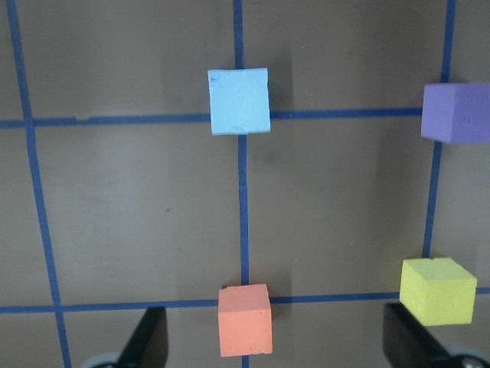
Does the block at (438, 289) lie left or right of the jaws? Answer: right
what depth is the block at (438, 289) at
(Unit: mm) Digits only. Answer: 402
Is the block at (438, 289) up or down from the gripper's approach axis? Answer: down
